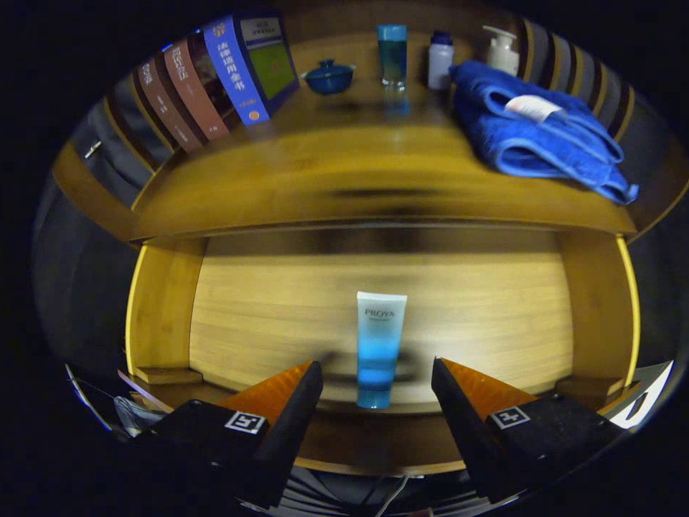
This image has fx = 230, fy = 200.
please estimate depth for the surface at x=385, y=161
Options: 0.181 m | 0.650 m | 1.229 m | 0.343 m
0.181 m
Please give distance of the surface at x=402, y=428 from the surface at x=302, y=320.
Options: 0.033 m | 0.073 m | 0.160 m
0.160 m
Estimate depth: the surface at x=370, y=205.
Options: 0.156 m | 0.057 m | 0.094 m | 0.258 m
0.156 m
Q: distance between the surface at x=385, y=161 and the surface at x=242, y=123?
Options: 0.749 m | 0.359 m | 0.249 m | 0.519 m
0.249 m
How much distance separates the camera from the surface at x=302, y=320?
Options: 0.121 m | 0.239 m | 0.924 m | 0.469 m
0.239 m
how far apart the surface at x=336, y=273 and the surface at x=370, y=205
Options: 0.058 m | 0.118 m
0.118 m
